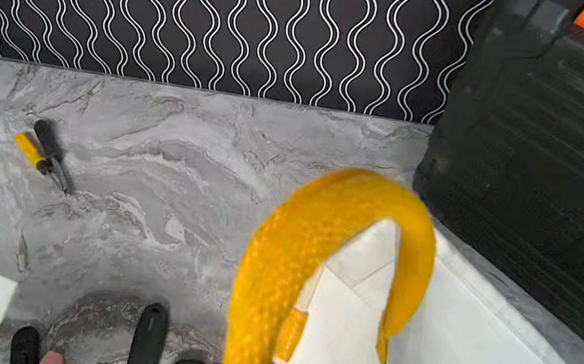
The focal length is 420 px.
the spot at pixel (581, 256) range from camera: 40cm
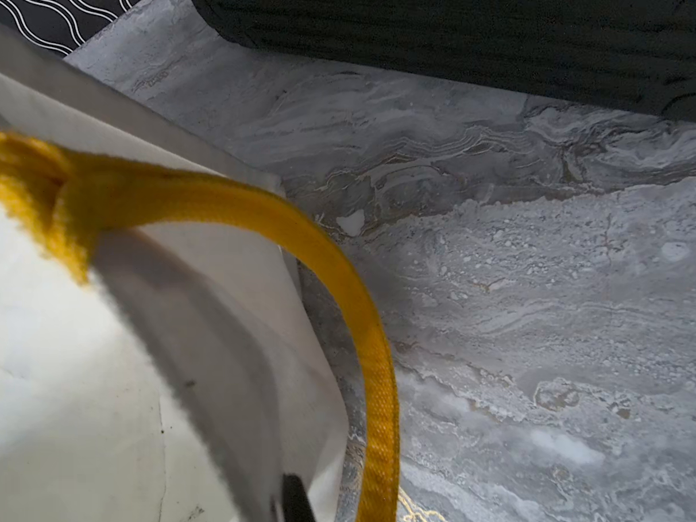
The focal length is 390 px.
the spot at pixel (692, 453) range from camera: 22cm
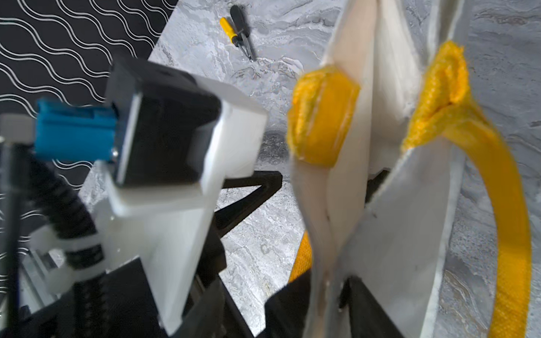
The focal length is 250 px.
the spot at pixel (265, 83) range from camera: 41cm
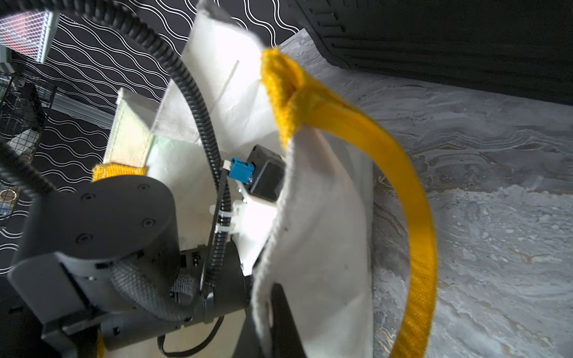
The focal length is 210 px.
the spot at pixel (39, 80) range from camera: 55cm
